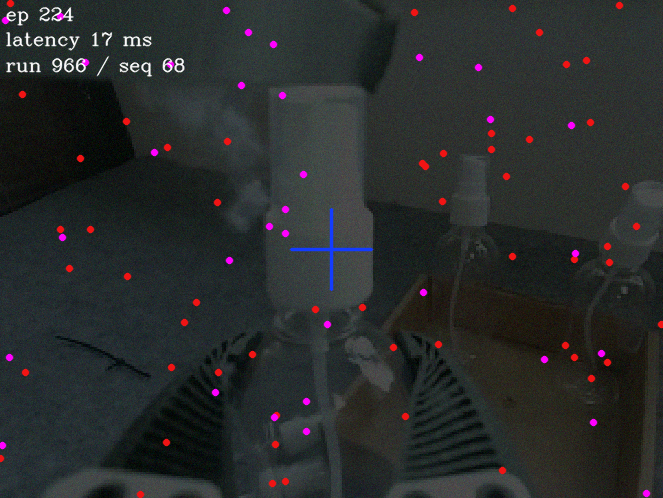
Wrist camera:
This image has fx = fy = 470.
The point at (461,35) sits 16.2in from the camera.
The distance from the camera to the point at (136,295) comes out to 17.0in.
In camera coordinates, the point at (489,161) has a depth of 18.0in.
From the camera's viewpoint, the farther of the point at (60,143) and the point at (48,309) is the point at (60,143).
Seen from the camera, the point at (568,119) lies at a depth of 15.9in.
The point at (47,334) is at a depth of 15.6in.
